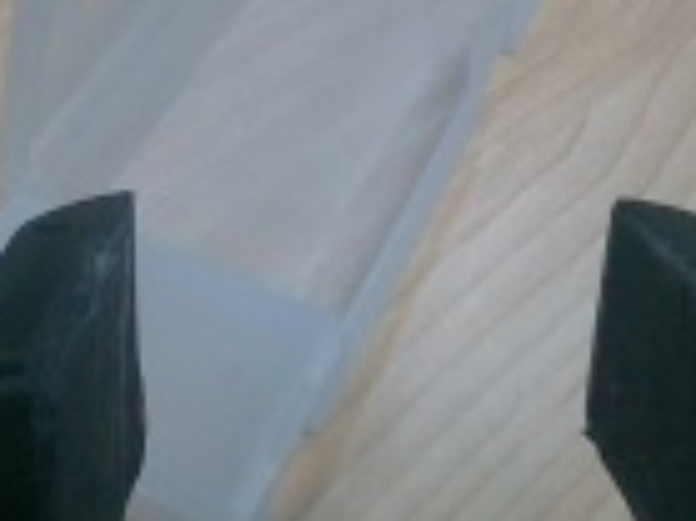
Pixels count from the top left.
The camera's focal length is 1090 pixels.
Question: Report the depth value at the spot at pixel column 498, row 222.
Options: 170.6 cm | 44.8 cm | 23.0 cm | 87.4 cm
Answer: 23.0 cm

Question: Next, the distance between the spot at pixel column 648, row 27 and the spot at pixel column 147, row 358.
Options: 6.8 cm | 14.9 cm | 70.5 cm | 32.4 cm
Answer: 14.9 cm

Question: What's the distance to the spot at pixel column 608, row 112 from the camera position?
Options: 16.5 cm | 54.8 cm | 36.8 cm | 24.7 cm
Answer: 24.7 cm

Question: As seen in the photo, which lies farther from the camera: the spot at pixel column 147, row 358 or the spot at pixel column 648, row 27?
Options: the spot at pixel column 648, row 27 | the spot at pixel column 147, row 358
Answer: the spot at pixel column 648, row 27

